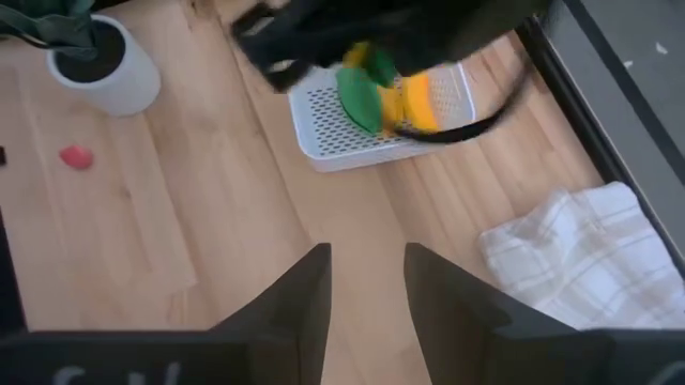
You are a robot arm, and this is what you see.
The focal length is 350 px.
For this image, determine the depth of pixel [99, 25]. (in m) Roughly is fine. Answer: 0.40
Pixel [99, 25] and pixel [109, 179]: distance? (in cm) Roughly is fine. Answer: 18
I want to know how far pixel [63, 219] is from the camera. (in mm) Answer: 424
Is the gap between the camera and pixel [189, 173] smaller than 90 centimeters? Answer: yes
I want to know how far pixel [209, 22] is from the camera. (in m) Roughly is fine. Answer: 0.49
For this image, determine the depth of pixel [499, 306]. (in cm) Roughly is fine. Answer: 7
